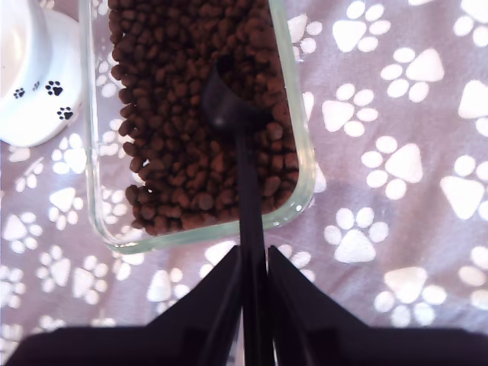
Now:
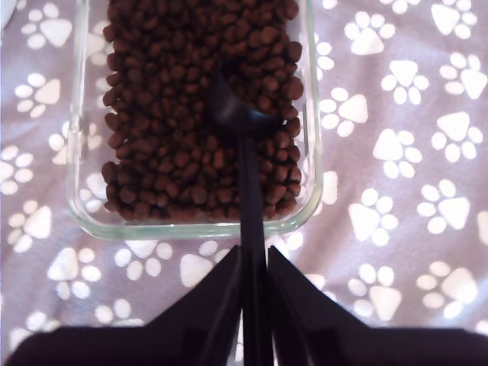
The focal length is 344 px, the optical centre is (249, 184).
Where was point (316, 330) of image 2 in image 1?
on the gripper
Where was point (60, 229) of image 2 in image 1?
[151, 253]
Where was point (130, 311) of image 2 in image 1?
hidden
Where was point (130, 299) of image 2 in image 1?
hidden
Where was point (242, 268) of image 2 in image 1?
on the gripper
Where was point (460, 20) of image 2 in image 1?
out of view
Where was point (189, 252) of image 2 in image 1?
hidden
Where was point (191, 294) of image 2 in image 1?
on the gripper
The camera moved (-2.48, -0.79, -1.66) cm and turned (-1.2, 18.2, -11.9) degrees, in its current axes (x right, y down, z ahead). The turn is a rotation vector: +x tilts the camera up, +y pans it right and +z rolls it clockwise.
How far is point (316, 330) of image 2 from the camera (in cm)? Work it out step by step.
Match in image 1: it moves with the camera, so can't triangulate
Depth by eye ≈ 7.2 cm
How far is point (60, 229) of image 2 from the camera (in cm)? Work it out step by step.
Match in image 1: (151, 253)
Lens distortion: small
With the camera's turn undone = (151, 253) rotated by (1.2, -18.2, 11.9) degrees = (3, 219)
Shift in x = 3 − 60 = -57 px
Pixels from centre = 3 − 249 = -246 px
Depth = (focal length × move right − pixels from centre × move ahead) ÷ shift = (344 × (-2.48) − (-246) × (-1.66)) ÷ (-57) = (-853.12 − 408.36) ÷ (-57) = -1261.48 ÷ (-57) = 22.1 cm
